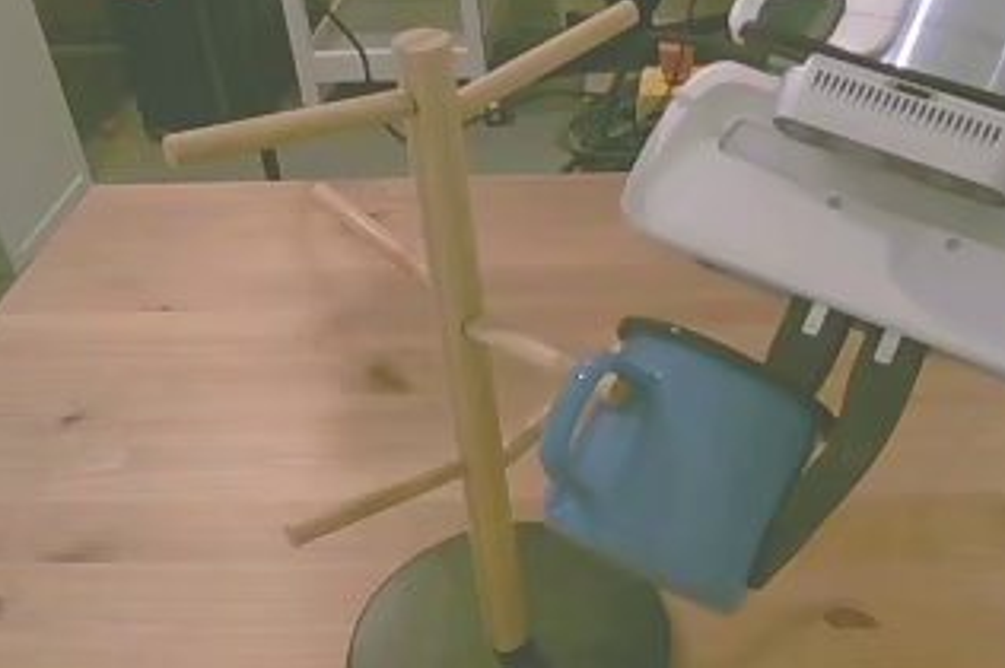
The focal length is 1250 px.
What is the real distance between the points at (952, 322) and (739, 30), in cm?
13.4
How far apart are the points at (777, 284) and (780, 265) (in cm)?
2.9
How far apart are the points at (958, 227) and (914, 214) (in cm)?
1.6
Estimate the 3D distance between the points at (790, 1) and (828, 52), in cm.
2.7
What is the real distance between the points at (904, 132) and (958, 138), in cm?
1.9
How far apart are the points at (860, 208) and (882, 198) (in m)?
0.009
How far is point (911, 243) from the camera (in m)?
0.44
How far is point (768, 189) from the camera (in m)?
0.46
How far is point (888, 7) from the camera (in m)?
0.44
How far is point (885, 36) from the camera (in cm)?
44.0
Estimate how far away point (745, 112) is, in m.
0.47
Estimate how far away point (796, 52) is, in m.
0.46
